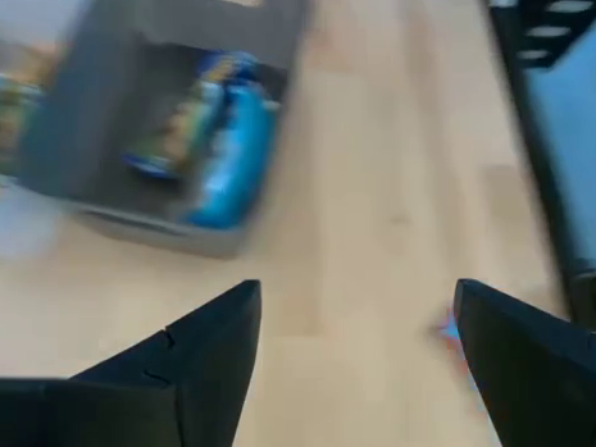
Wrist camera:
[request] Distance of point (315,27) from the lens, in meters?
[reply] about 0.387 meters
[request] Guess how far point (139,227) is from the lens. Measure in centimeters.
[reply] about 27.8 centimeters
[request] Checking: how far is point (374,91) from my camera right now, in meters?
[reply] about 0.369 meters
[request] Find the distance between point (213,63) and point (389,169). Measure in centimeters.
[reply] about 16.9 centimeters
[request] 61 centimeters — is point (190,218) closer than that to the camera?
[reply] yep
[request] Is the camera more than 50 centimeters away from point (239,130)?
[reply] nope
